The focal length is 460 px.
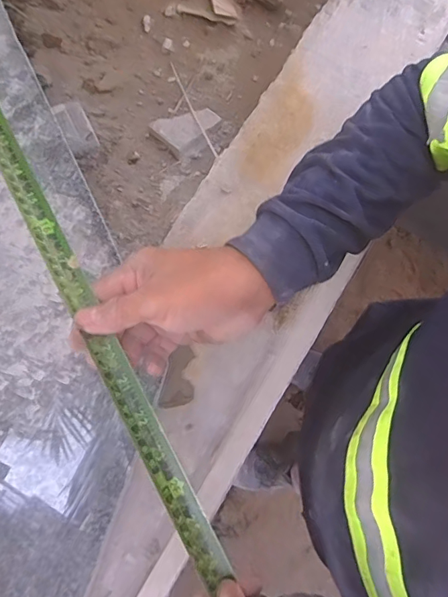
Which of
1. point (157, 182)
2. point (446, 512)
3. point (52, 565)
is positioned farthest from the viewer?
point (157, 182)

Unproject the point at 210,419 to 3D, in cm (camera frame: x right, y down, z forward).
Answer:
(-1.1, 11.0, 43.8)

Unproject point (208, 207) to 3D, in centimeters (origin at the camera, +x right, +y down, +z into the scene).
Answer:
(-1.5, -9.5, 47.5)

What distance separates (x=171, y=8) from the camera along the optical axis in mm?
619

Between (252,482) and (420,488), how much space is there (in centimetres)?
115.0

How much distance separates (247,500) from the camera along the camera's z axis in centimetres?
136.0

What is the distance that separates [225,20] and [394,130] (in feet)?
1.308

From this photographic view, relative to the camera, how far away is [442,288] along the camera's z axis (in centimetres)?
148.1

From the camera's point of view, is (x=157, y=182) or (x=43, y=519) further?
(x=157, y=182)

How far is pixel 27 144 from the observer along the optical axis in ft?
1.528

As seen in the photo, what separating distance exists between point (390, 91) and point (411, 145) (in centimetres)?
4.6

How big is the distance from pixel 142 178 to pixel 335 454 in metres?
0.368

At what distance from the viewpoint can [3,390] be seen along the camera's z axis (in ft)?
1.403

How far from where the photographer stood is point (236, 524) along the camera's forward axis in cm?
140.3

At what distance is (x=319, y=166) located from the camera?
335 millimetres

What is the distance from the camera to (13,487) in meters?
0.416

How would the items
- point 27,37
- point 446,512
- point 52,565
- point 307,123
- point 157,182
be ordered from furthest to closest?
point 27,37
point 157,182
point 307,123
point 52,565
point 446,512

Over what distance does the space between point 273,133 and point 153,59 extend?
244 millimetres

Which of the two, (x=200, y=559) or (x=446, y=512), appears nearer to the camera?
(x=446, y=512)

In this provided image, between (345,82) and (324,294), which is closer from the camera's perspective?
(324,294)

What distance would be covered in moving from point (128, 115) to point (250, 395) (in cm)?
38.9

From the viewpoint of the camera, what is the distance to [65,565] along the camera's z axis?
40.3cm

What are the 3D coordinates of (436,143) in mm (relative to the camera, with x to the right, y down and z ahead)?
(154, -113, 316)
